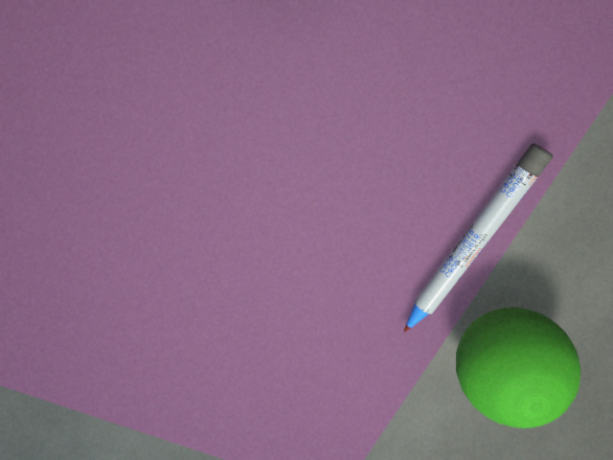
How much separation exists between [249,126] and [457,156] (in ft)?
0.372

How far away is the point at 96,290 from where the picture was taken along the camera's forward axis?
33.5 cm

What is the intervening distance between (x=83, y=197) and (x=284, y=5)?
0.510 ft

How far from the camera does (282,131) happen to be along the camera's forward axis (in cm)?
28.8

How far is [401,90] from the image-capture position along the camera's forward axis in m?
0.277

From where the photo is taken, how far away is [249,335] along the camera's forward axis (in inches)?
13.63

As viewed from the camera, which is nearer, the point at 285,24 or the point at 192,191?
the point at 285,24

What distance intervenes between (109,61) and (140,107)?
2.7 cm

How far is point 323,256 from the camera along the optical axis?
320mm

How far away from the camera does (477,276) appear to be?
32.3cm

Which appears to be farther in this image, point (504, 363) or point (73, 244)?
point (73, 244)

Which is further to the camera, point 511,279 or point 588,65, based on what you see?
point 511,279

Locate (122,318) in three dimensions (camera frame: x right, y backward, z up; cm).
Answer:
(-11.8, -34.3, -5.7)

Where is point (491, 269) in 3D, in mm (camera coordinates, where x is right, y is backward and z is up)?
(110, -320, -24)

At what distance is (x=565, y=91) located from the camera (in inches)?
10.82

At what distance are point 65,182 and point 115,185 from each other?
0.028 meters

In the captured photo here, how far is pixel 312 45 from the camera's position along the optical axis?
0.883 ft
